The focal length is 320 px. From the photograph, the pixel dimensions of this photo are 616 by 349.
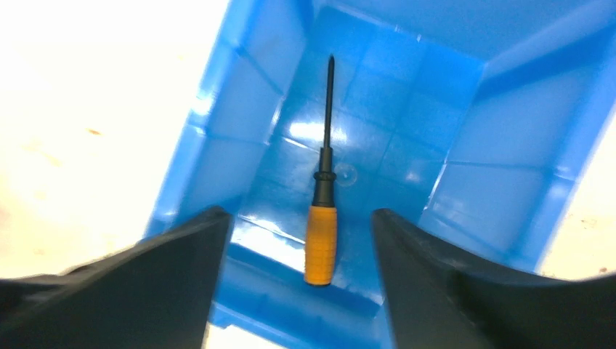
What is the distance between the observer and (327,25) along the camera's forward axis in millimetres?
234

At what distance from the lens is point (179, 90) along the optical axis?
0.24 metres

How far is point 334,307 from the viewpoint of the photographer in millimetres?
230

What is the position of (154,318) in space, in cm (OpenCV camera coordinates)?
(-3.8, 3.6, 7.8)

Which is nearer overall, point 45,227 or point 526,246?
point 526,246

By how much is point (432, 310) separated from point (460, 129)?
18.0 cm

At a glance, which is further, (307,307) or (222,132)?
(307,307)

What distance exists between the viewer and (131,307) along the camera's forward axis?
6.8cm

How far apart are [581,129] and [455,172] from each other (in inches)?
3.61

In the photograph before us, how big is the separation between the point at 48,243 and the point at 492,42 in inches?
14.60

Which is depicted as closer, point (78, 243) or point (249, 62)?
point (249, 62)

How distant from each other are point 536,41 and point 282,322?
0.22 metres

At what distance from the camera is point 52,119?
0.26 m

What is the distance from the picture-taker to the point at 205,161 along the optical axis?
0.15m

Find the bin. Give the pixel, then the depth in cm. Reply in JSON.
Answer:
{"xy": [465, 145], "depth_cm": 21.1}

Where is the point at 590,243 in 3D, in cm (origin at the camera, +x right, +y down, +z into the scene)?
(20.6, 5.0, 22.5)

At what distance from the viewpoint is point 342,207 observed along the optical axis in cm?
24.0

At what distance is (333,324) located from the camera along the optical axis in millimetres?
212
